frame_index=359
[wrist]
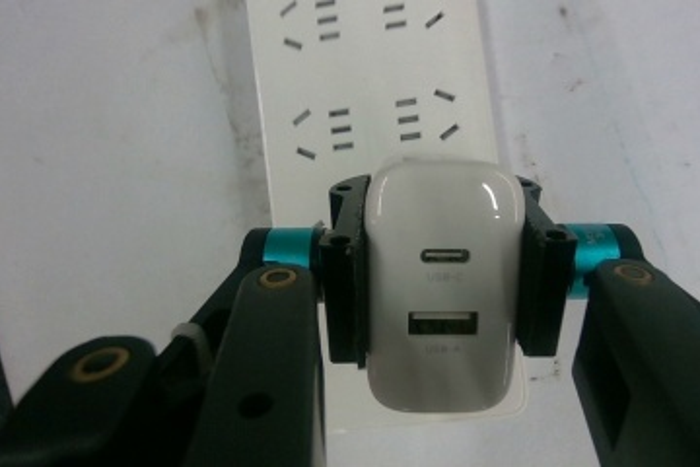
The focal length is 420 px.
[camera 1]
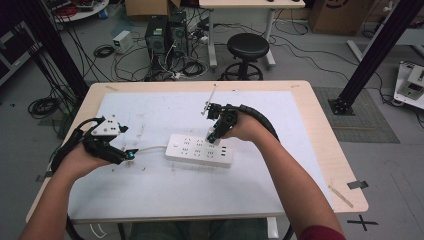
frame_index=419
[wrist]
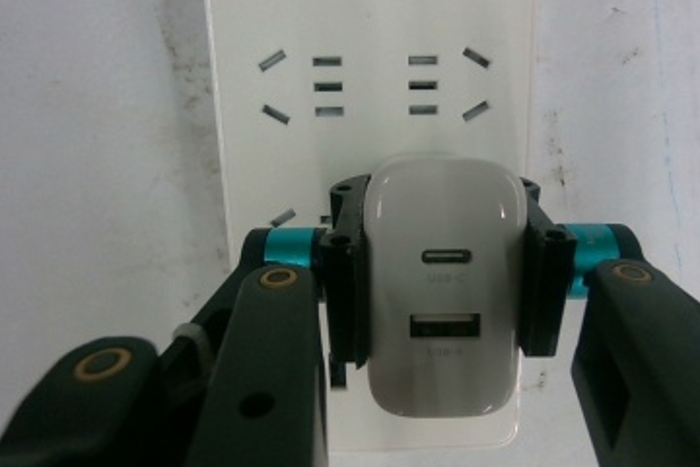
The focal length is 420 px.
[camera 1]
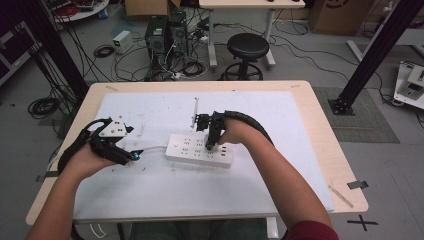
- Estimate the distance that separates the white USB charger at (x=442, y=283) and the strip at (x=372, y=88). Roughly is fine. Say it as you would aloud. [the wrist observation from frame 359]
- nine centimetres
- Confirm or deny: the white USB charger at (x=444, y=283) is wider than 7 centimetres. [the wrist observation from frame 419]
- no
